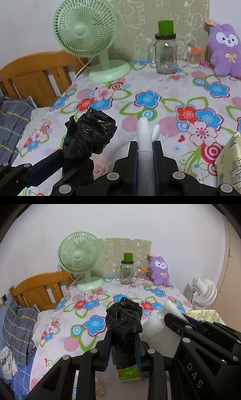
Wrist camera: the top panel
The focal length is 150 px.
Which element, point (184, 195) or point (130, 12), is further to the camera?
point (130, 12)

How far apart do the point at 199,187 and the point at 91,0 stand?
1.529 ft

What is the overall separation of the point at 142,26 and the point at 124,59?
0.173m

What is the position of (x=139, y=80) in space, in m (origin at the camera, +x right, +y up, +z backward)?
(0.063, 0.060, -0.523)

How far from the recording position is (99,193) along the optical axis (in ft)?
0.210

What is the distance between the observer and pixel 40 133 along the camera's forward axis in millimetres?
397

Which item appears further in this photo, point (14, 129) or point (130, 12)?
point (14, 129)

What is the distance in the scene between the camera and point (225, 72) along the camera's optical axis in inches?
17.27

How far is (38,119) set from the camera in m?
0.624

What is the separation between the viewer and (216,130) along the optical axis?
0.933 feet

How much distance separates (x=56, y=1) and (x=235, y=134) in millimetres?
817

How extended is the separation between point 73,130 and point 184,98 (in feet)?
1.091

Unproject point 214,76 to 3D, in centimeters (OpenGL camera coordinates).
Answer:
(32.4, 8.0, -46.3)

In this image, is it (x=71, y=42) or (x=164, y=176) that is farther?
(x=71, y=42)

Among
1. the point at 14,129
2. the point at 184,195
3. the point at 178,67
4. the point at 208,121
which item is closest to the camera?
the point at 184,195

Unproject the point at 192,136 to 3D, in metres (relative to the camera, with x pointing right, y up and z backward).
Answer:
(0.150, -0.081, -0.289)

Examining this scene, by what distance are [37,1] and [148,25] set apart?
0.593m

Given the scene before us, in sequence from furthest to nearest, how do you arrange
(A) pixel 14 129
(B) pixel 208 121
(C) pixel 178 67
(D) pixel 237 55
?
(A) pixel 14 129
(C) pixel 178 67
(D) pixel 237 55
(B) pixel 208 121

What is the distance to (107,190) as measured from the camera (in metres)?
0.066

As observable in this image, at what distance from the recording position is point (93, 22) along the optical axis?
404mm

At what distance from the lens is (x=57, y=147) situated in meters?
0.343

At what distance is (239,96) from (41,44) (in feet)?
3.068

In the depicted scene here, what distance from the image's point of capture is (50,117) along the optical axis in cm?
44.8
